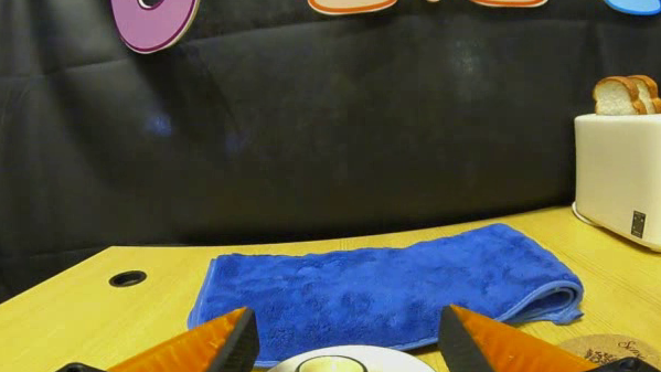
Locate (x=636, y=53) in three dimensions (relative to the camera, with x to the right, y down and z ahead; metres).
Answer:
(0.499, -0.234, 0.373)

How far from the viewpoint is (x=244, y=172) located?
19.10 inches

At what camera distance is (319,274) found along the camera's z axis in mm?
315

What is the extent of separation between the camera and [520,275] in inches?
9.71

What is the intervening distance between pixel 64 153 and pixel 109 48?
220 millimetres

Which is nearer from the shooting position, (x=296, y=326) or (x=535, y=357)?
(x=535, y=357)

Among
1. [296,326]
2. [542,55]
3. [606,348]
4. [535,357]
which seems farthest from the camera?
[542,55]

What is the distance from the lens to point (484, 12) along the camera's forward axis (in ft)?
1.281

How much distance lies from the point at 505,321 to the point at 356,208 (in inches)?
11.57

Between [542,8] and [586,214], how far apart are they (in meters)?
0.342

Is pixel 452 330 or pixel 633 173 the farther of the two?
pixel 633 173

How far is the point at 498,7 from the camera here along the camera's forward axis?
0.386 m

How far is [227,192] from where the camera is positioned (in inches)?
19.56

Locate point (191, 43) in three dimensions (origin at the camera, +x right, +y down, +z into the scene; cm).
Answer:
(-20.0, -22.4, 43.4)

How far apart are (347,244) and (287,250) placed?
0.275 feet

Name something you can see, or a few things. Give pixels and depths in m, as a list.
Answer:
- round cork coaster (612, 351): 0.152 m
- folded blue towel (391, 291): 0.269 m
- white toaster (649, 180): 0.245 m

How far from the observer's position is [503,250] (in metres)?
0.302

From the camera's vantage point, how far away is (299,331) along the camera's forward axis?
0.242 m
